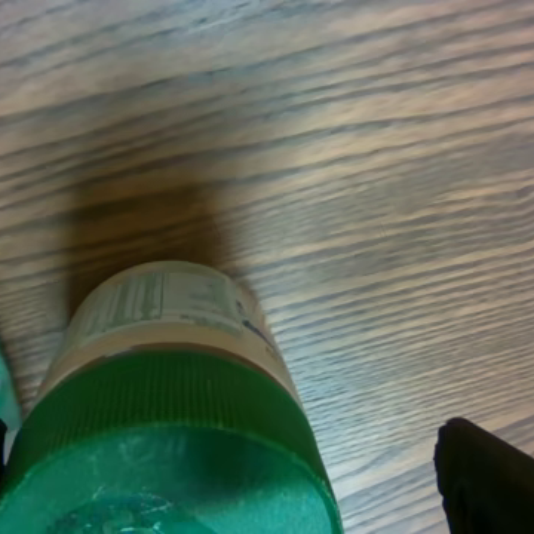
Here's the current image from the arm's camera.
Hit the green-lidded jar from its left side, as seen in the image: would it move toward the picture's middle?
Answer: Yes.
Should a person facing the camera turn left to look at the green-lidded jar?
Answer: No.
